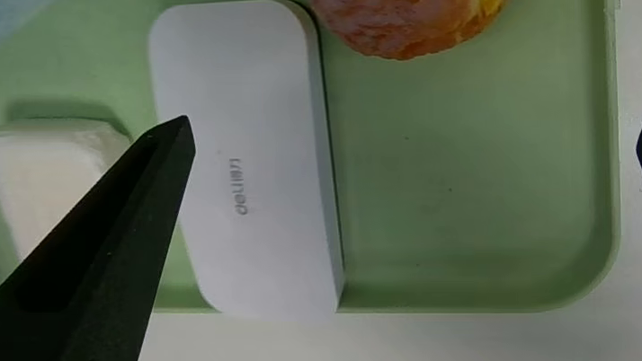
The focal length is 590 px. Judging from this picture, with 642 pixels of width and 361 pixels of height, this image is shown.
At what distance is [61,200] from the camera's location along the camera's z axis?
9.96 inches

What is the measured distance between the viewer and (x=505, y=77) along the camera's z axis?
0.674 ft

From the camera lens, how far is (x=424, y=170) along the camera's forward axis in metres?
0.227

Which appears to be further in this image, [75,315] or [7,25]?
[7,25]

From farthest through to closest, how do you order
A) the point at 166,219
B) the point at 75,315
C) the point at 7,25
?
the point at 7,25 > the point at 166,219 > the point at 75,315

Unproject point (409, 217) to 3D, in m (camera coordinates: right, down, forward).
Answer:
(0.036, 0.015, 0.236)

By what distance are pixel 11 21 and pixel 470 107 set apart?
0.169 metres

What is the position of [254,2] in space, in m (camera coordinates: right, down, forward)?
(-0.022, -0.061, 0.199)

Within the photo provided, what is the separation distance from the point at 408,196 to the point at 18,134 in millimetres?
161

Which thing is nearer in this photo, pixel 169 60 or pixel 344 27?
pixel 344 27

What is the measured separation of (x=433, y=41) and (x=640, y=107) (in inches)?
3.36

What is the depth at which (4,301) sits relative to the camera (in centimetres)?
8.2

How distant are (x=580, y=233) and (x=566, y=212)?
10 mm

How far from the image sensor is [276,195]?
22.0cm

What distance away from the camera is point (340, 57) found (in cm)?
22.1

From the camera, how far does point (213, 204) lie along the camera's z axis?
0.751ft

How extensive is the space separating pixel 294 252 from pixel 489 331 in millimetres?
91

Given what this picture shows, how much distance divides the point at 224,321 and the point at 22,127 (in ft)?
0.410

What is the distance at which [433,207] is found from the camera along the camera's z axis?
9.12 inches

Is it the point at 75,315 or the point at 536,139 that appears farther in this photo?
the point at 536,139

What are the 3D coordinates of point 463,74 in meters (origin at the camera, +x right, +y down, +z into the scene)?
(0.052, -0.039, 0.210)

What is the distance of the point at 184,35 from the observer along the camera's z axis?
0.687 feet

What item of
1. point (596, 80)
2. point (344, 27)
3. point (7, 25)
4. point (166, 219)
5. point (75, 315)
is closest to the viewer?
point (75, 315)
